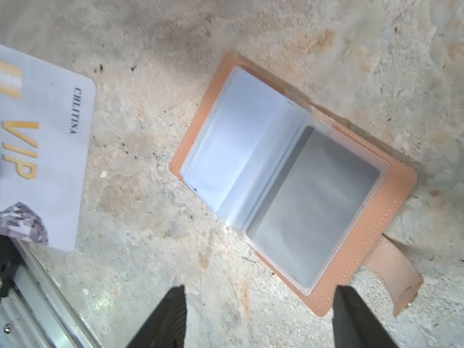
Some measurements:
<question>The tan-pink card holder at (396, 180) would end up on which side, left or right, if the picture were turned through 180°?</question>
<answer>left</answer>
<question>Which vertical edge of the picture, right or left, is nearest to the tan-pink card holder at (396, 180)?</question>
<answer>right</answer>
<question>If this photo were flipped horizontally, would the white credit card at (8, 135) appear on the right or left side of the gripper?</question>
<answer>right</answer>
